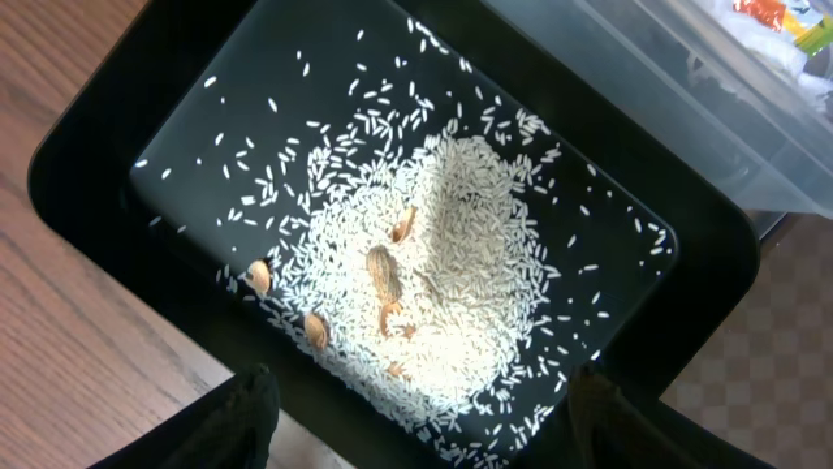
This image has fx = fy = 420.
[request] Compute the x-y correction (tool frame, no approach) needed to point the gripper at the black tray @ (x=160, y=57). Give it in millimetres.
[reply] Left 116 mm, up 61 mm.
[request] Would the black tray @ (x=160, y=57) remain out ahead of the end effector after it moves 60 mm forward? (Y/N)
[reply] Y.
